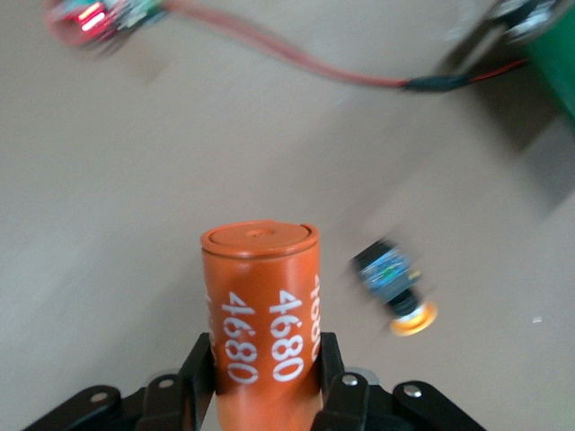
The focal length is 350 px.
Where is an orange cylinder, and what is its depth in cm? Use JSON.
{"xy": [260, 264], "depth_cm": 11.0}
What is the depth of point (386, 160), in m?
0.296
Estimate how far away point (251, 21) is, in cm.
25.5
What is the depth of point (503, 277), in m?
0.343
